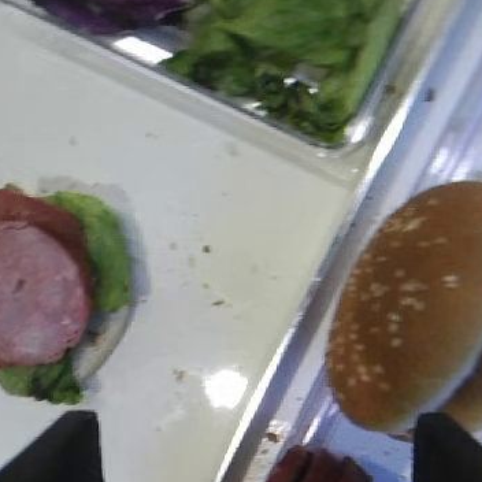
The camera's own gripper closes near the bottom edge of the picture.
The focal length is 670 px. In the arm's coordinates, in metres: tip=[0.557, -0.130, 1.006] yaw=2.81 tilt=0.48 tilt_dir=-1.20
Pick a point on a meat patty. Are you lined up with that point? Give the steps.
Meat patty: pixel (286, 474)
Spot straight below the gripper: (348, 381)
Offset right in the picture ≈ -0.031 m
Offset up in the picture ≈ -0.045 m
Picture right, in the arm's axes = (cos(yaw), sin(yaw)) = (cos(2.81), sin(2.81)) = (-0.946, 0.326)
Picture up, in the arm's axes = (-sin(yaw), cos(yaw)) = (-0.326, -0.946)
Move = offset right × picture right + offset up × picture up = -0.031 × (-0.946, 0.326) + (-0.045) × (-0.326, -0.946) = (0.044, 0.032) m
Target = tip + move = (0.557, -0.130) + (0.044, 0.032) = (0.601, -0.098) m
Distance to move = √(0.044² + 0.032²) = 0.054 m
Lined up (within 0.02 m)? 0.054 ≥ 0.02, so no
